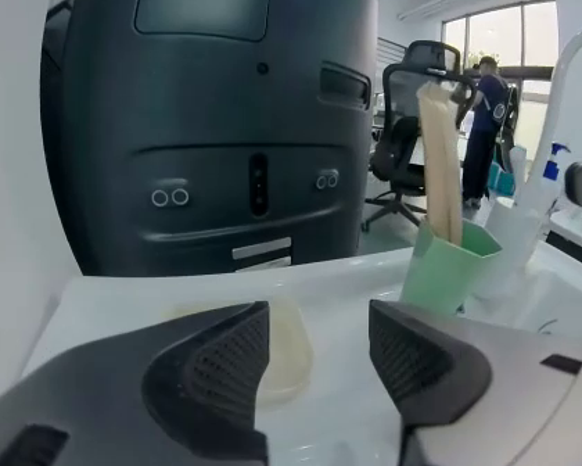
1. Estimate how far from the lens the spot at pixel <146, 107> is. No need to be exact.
19 cm.
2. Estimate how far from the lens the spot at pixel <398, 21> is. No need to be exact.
344 cm.
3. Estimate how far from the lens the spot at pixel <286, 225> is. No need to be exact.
34 cm.
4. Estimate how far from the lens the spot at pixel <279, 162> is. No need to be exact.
28 cm.
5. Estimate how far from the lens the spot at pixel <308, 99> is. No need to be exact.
26 cm.
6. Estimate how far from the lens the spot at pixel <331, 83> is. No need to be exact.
26 cm.
